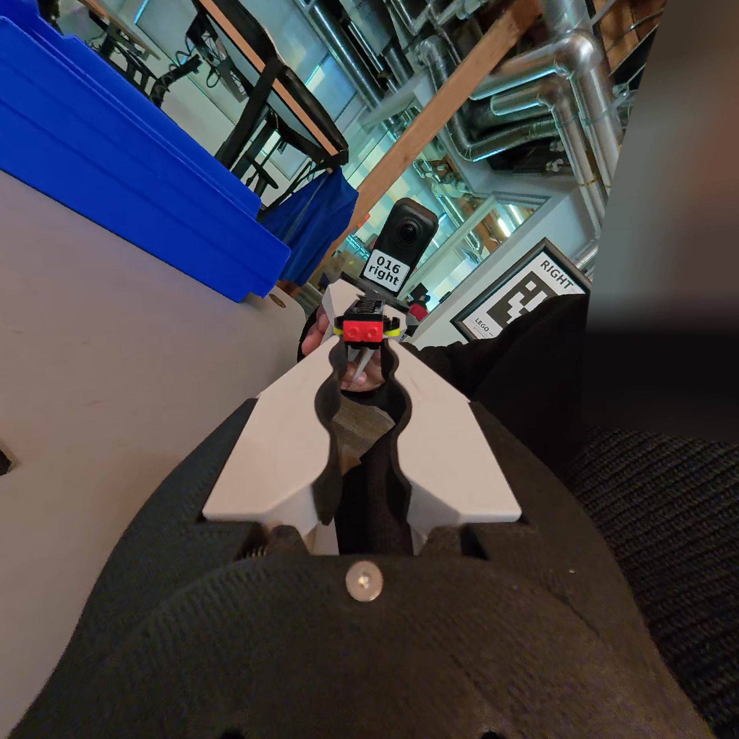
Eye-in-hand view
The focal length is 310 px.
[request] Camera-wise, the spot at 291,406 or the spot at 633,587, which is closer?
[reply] the spot at 291,406
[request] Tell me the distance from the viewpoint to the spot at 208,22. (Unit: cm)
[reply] 118.7cm
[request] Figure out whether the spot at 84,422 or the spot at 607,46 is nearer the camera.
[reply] the spot at 84,422
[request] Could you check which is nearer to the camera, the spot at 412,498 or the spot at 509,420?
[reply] the spot at 412,498
